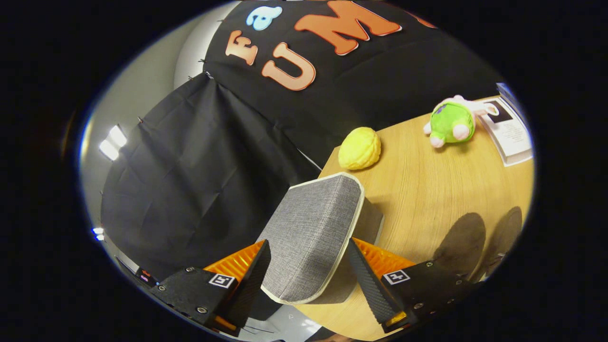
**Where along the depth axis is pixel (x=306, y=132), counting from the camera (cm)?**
Approximately 99.3 centimetres.

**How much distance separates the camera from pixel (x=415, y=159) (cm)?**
35.6 centimetres or so.

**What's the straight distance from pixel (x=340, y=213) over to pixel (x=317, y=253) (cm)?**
That's roughly 7.6 centimetres.

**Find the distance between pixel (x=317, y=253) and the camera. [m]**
Pixel (x=317, y=253) sits about 0.189 metres away.

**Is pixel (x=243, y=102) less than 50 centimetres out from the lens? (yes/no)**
no

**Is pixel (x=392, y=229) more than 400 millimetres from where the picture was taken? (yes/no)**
no

